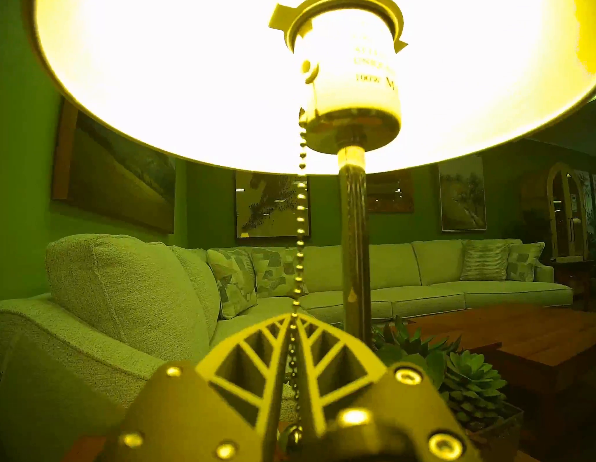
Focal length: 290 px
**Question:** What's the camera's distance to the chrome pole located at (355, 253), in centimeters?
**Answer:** 12.2 centimeters

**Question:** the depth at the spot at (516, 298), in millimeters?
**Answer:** 2086 millimeters

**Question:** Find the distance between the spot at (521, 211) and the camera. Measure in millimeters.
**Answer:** 3517 millimeters

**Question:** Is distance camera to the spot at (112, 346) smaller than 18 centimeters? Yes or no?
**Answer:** no

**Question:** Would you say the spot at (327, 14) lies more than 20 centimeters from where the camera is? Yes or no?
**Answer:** no

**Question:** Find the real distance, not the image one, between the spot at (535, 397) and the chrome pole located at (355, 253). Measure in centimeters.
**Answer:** 131.6 centimeters

